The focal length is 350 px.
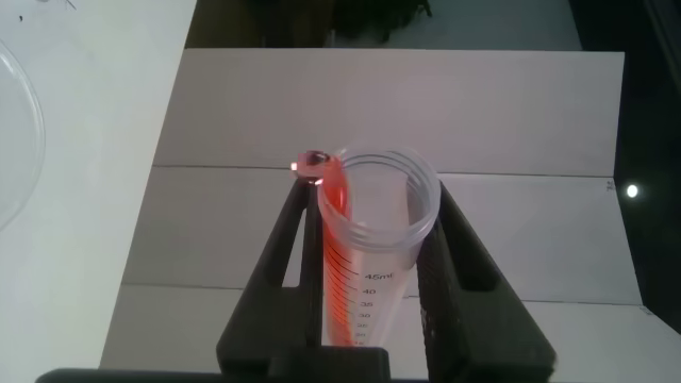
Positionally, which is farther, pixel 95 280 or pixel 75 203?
pixel 95 280

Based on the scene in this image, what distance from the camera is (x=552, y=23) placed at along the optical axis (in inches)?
123.62

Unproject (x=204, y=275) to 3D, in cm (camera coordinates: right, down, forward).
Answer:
(-40.3, 24.2, 104.4)

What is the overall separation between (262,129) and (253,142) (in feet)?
0.169

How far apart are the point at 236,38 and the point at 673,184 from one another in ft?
11.092

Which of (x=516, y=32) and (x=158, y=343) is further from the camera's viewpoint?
(x=516, y=32)

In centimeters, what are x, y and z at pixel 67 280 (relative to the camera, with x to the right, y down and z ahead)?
(-20.4, 6.4, 25.8)

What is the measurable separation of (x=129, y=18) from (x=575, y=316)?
1247 mm

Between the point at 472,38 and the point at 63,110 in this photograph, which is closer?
the point at 63,110

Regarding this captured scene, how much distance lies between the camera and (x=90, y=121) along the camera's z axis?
28.3 centimetres

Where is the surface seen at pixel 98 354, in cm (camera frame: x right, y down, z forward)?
(-20.2, 13.5, 28.9)

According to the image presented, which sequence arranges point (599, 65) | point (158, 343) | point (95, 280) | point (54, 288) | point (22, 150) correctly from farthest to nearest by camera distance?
point (599, 65) → point (158, 343) → point (95, 280) → point (54, 288) → point (22, 150)

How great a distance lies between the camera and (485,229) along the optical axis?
3.771 ft

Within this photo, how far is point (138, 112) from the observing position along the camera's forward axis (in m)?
0.346

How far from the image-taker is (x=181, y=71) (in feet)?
3.806

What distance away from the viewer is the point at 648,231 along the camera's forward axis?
233.3 cm

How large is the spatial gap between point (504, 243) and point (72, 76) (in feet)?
3.874

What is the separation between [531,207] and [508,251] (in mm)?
177

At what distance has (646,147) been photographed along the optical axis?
2.431 m

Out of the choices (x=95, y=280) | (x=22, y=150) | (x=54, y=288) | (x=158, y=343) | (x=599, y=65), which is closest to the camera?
(x=22, y=150)

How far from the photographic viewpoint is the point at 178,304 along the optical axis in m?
0.963

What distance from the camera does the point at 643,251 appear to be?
2.335 m

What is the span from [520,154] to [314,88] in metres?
0.728
